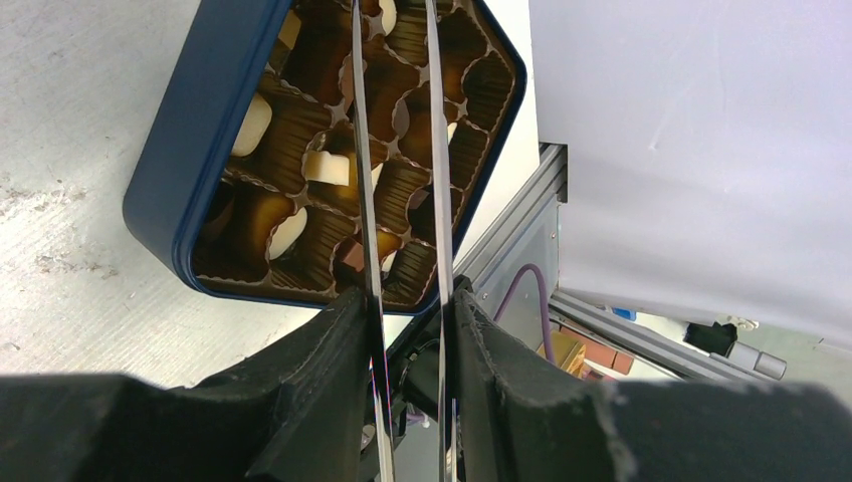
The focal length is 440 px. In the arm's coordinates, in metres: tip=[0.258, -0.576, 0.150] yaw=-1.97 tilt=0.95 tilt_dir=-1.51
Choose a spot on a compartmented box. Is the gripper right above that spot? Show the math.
Compartmented box: pixel (240, 200)
Going straight down, the gripper lands at: (248, 214)
Gap right in the image ≈ 0.000 m
Gap up in the image ≈ 0.007 m
Image right, in the arm's axes = (cos(yaw), sin(yaw)) = (cos(-1.97), sin(-1.97)) = (-0.389, -0.921)
Image up, in the arm's axes = (-sin(yaw), cos(yaw)) = (0.921, -0.389)
Move = gap right · image right + gap up · image up = 0.000 · (-0.389, -0.921) + 0.007 · (0.921, -0.389) = (0.006, -0.003) m
Target = tip + move = (0.258, -0.576) + (0.006, -0.003) = (0.264, -0.579) m
Distance to move = √(0.006² + (-0.003)²) = 0.007 m
Lined up (within 0.02 m)? 0.007 < 0.02, so yes
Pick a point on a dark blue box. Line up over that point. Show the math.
Dark blue box: pixel (220, 67)
Going straight down, the gripper lands at: (248, 214)
Gap right in the image ≈ -0.005 m
Gap up in the image ≈ 0.068 m
Image right, in the arm's axes = (cos(yaw), sin(yaw)) = (cos(-1.97), sin(-1.97)) = (-0.389, -0.921)
Image up, in the arm's axes = (-sin(yaw), cos(yaw)) = (0.921, -0.389)
Move = gap right · image right + gap up · image up = -0.005 · (-0.389, -0.921) + 0.068 · (0.921, -0.389) = (0.065, -0.022) m
Target = tip + move = (0.258, -0.576) + (0.065, -0.022) = (0.323, -0.598) m
Distance to move = √(0.065² + (-0.022)²) = 0.069 m
Lined up to begin with (within 0.02 m)? 0.069 ≥ 0.02, so no
